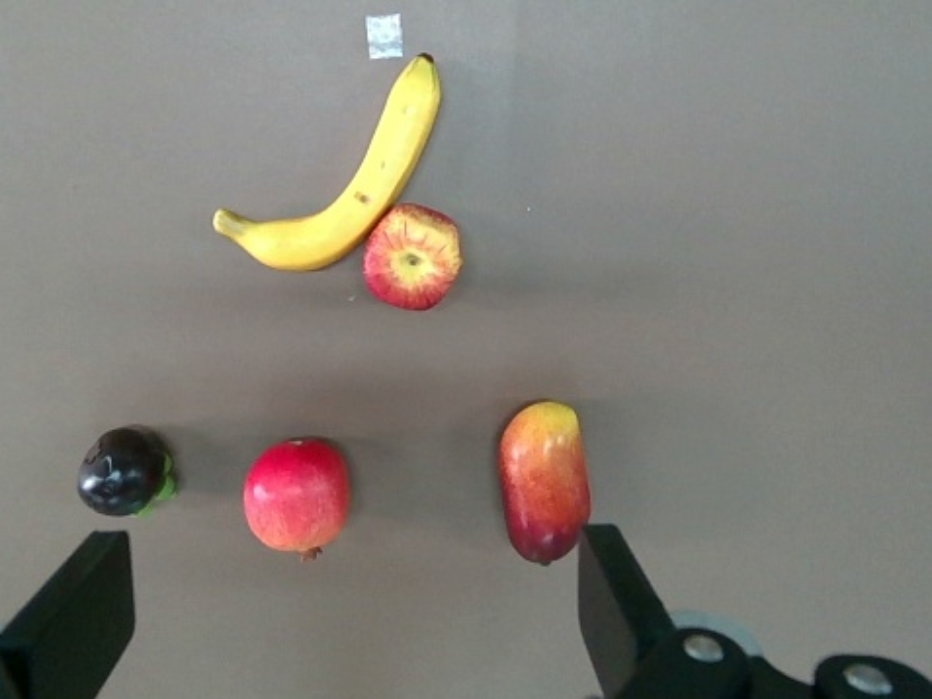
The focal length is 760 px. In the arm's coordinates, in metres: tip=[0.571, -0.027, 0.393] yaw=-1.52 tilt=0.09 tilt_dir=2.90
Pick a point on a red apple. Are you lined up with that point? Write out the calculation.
Red apple: pixel (413, 258)
Spot straight below the gripper: (406, 262)
Offset right in the image ~ 0.004 m
Offset up in the image ~ 0.003 m
Image right, in the arm's axes = (cos(yaw), sin(yaw)) = (cos(-1.52), sin(-1.52)) = (0.051, -0.999)
Image up, in the arm's axes = (-sin(yaw), cos(yaw)) = (0.999, 0.051)
Move = offset right * image right + offset up * image up = 0.004 * (0.051, -0.999) + 0.003 * (0.999, 0.051) = (0.003, -0.004) m
Goal = tip + move = (0.571, -0.027) + (0.003, -0.004) = (0.574, -0.031) m
Length of the move = sqrt(0.003**2 + (-0.004)**2) = 0.005 m
Lined up (within 0.02 m)? 0.005 < 0.02, so yes
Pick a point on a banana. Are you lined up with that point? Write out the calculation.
Banana: pixel (313, 241)
Spot straight below the gripper: (406, 262)
Offset right in the image ~ -0.065 m
Offset up in the image ~ 0.011 m
Image right, in the arm's axes = (cos(yaw), sin(yaw)) = (cos(-1.52), sin(-1.52)) = (0.051, -0.999)
Image up, in the arm's axes = (-sin(yaw), cos(yaw)) = (0.999, 0.051)
Move = offset right * image right + offset up * image up = -0.065 * (0.051, -0.999) + 0.011 * (0.999, 0.051) = (0.008, 0.065) m
Goal = tip + move = (0.571, -0.027) + (0.008, 0.065) = (0.579, 0.038) m
Length of the move = sqrt(0.008**2 + 0.065**2) = 0.065 m
Lined up (within 0.02 m)? 0.065 >= 0.02, so no
